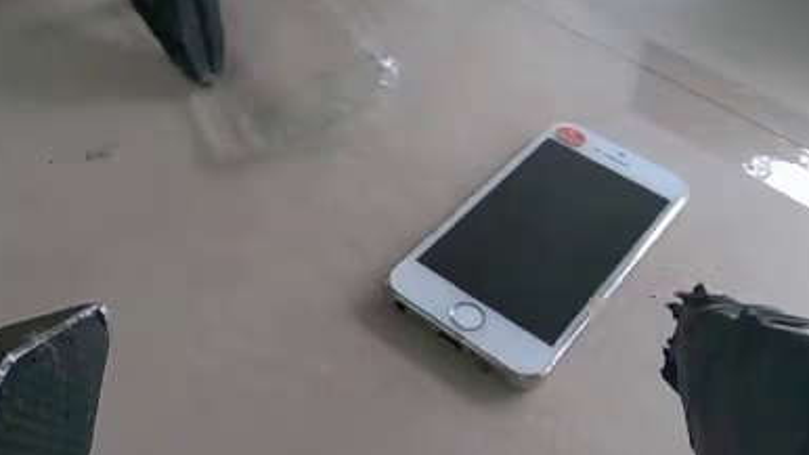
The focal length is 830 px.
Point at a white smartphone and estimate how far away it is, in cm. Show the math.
Position in the image: (510, 275)
Edge pixels: (478, 192), (607, 297)
Apparent size = √((607 − 478)² + (297 − 192)²) = 166 px
True size ≈ 5.7 cm
Distance from the camera = focal length × true size / apparent size = 830 × 5.7 / 166 = 28.5 cm
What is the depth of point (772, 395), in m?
0.080
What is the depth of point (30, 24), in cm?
35.6
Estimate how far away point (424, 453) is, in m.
0.226
